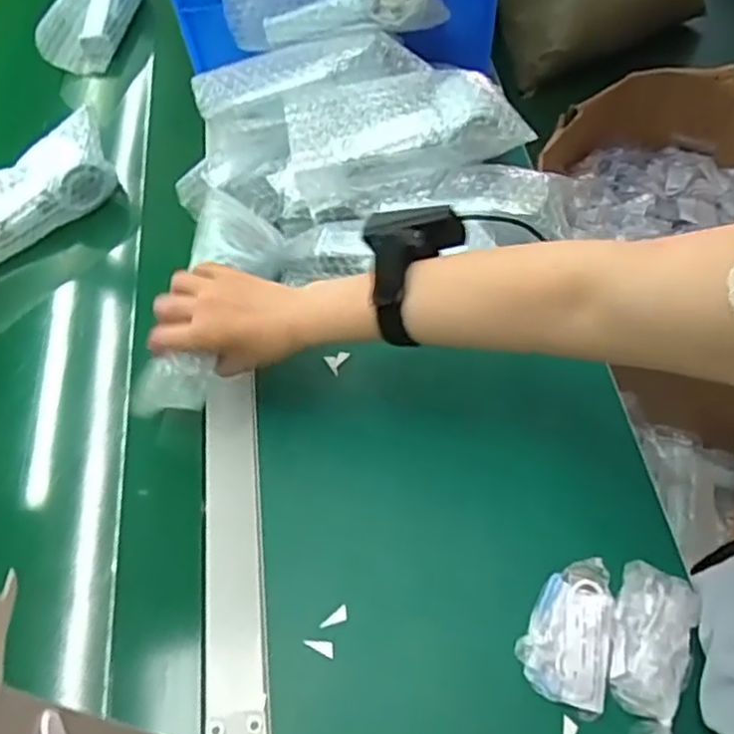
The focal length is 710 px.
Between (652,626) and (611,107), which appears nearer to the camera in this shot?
(652,626)

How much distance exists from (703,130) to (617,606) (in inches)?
43.24

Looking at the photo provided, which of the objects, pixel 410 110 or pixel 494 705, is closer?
pixel 494 705

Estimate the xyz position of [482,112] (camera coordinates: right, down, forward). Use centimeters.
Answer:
(10.1, -22.3, 61.0)

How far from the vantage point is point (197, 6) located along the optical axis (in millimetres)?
673

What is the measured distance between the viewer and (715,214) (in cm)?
133.4

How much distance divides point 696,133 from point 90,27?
3.485 ft

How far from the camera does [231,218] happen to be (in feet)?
2.04

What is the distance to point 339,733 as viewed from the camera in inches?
18.92

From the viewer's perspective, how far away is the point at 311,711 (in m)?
0.49

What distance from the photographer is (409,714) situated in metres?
0.48

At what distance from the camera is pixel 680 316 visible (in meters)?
0.35

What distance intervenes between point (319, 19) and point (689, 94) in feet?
2.90

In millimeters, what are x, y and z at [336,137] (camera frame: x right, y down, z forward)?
(-27, -204, 620)

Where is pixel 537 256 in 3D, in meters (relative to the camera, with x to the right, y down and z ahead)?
(0.098, -0.064, 0.410)

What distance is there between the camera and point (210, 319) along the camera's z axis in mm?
508

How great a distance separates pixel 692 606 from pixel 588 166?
1034mm

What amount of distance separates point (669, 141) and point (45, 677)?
141.7 cm

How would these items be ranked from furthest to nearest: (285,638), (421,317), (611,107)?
(611,107)
(285,638)
(421,317)

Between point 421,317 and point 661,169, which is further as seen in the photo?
point 661,169

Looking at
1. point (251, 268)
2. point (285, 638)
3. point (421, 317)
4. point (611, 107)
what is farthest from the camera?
point (611, 107)

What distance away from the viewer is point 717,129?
1.29m

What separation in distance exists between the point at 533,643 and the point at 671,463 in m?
0.76
